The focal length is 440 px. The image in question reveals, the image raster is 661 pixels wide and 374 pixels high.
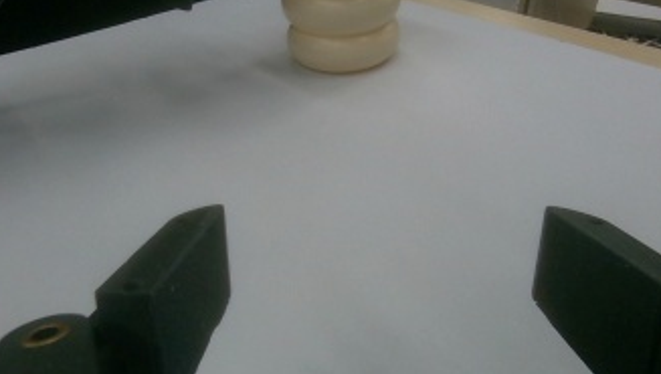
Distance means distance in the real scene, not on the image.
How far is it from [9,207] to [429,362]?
27.0cm

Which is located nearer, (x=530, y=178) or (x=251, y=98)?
(x=530, y=178)

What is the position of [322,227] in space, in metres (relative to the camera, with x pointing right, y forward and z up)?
(-0.004, 0.245, -0.023)

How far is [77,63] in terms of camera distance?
44.6cm

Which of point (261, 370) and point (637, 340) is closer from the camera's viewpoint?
point (637, 340)

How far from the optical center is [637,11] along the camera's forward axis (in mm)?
1999

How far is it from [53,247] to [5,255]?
0.086 ft

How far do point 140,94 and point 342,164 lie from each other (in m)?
0.21

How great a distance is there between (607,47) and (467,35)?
0.461 ft

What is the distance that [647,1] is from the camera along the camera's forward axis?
4.647 feet

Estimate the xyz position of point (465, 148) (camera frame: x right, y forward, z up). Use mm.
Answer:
(90, 292, 25)

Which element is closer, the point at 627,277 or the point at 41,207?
the point at 627,277

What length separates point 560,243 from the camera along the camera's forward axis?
3.67 inches

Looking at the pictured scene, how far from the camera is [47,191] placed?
0.29m

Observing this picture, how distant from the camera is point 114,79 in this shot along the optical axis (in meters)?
0.41

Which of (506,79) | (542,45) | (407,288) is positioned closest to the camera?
(407,288)

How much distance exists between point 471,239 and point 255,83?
0.24m

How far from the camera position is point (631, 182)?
0.25 m

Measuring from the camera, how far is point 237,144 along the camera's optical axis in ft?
1.03

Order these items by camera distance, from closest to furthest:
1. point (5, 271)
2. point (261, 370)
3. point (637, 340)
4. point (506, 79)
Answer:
point (637, 340), point (261, 370), point (5, 271), point (506, 79)

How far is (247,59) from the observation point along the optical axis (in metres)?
0.43

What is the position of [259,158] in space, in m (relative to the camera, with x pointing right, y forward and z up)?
(-0.048, 0.299, 0.019)

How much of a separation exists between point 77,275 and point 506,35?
0.41 metres
